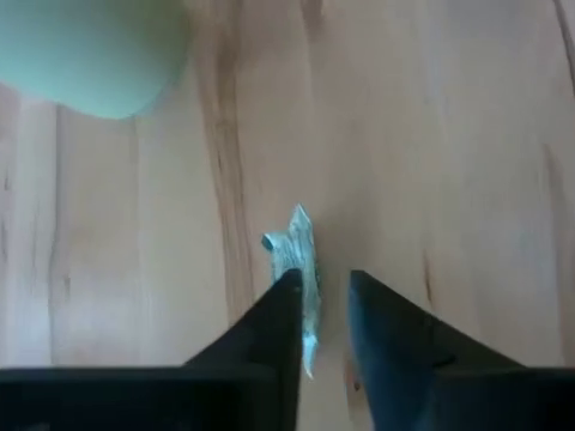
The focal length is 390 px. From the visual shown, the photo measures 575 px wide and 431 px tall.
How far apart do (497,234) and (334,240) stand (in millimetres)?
51

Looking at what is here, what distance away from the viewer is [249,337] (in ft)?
0.22

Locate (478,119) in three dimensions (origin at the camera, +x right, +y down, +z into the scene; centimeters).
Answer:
(6.2, -3.1, 12.5)

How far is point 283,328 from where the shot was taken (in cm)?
7.0

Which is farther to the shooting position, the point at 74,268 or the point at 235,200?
the point at 74,268

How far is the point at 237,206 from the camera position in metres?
0.15

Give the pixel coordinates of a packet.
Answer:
(298, 265)

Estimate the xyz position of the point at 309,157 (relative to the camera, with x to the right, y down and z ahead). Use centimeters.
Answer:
(0.8, -2.2, 14.5)

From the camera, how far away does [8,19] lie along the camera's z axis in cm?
11.9

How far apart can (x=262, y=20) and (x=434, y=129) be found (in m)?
0.09

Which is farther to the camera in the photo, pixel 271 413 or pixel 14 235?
pixel 14 235

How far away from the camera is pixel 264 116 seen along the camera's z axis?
156 millimetres

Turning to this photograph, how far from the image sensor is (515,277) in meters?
0.11

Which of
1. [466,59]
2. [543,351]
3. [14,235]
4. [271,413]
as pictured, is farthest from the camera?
[14,235]

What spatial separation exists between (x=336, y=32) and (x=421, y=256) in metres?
0.09

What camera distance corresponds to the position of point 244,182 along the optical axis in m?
0.15

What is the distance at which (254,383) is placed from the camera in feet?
0.12

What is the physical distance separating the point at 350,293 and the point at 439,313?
0.04m
